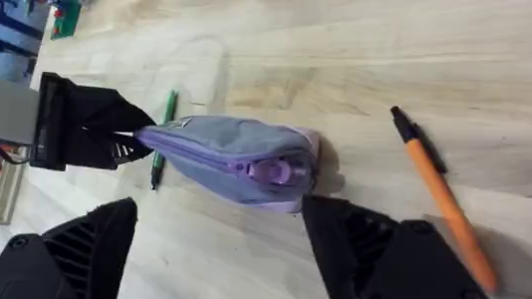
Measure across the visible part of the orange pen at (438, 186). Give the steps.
Actual size: about 14.5 cm
Opposite edges: (398, 108), (493, 291)
Apparent size = sqrt((493 - 398)^2 + (291 - 108)^2) = 206 px
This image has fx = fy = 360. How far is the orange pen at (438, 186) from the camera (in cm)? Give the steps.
Depth = focal length * actual size / apparent size = 360 * 14.5 / 206 = 25.3 cm
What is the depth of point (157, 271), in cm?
48.2
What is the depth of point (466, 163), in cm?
25.8
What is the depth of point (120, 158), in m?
0.407
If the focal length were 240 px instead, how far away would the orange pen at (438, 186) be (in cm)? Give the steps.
Depth = focal length * actual size / apparent size = 240 * 14.5 / 206 = 16.9 cm
